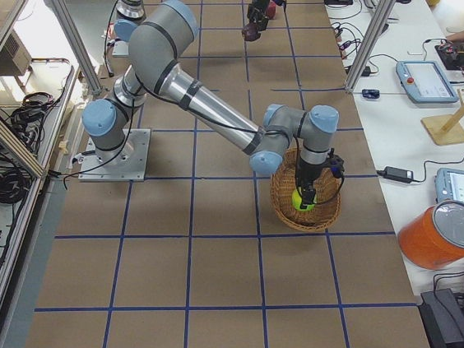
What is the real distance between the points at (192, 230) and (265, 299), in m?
0.339
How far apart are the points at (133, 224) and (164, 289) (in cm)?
26.3
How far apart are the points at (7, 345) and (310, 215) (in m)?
1.725
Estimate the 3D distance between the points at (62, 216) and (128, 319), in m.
0.456
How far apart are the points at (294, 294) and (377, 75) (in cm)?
126.1
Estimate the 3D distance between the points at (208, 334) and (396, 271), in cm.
63.9
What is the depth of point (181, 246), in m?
1.046
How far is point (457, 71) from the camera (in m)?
1.588
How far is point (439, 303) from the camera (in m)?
0.940
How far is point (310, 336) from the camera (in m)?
0.906
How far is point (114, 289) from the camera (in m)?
0.978
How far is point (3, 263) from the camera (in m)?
1.695
